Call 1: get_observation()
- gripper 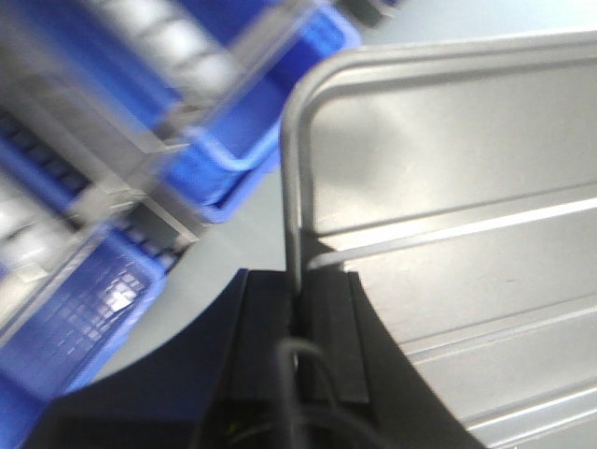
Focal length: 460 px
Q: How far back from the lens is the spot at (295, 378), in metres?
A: About 0.09 metres
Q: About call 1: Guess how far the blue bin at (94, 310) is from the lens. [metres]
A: About 0.79 metres
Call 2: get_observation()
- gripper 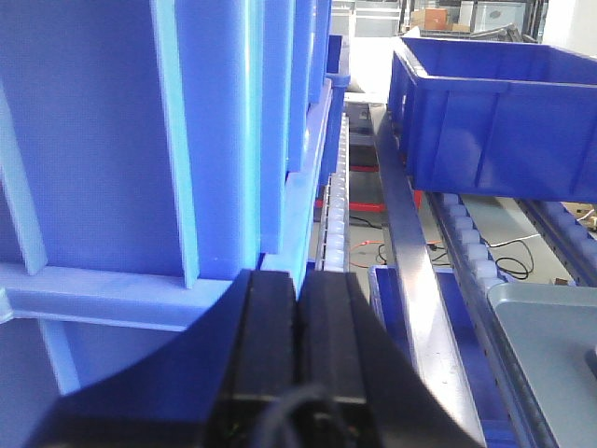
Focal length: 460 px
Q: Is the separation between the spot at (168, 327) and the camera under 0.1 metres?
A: No
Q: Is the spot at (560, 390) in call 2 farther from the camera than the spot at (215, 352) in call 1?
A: Yes
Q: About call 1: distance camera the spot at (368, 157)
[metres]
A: About 0.13 metres
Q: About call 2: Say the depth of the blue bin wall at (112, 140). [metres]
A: About 0.17 metres
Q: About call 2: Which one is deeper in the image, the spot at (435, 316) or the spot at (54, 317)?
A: The spot at (435, 316)
